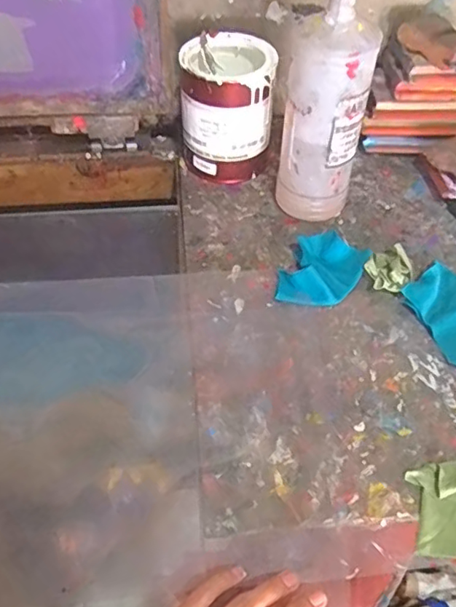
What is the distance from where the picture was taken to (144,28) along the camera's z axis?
23.41 inches

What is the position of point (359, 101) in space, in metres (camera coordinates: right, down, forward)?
(0.127, -0.195, 0.534)

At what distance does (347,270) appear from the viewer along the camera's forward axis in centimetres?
58.5

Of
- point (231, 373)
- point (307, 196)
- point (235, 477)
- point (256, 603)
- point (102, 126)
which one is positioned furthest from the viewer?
point (102, 126)

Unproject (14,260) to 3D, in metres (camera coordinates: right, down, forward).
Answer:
(-0.244, -0.049, 0.629)

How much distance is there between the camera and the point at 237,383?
50.4cm

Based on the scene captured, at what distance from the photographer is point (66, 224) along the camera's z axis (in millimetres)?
644

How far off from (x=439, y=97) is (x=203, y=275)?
37.1 centimetres

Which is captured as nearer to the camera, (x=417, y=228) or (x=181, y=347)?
(x=181, y=347)

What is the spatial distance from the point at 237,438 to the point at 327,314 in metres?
0.163

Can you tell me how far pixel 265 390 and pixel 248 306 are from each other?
99mm

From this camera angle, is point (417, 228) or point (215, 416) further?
point (417, 228)

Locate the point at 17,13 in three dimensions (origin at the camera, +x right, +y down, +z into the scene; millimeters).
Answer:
(-216, -299, 570)

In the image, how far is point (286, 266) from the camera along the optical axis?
598mm

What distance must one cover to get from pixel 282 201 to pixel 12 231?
12.43 inches

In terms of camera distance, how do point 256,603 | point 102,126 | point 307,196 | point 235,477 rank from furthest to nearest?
point 102,126
point 307,196
point 235,477
point 256,603

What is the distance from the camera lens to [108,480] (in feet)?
2.930

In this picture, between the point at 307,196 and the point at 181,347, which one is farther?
the point at 307,196

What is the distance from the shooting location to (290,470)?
1.487ft

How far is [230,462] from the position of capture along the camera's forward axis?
45.8cm

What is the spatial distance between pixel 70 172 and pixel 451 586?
2.801 feet

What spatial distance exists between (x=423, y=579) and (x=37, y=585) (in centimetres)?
59.8

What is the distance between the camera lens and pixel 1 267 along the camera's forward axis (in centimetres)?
62.8
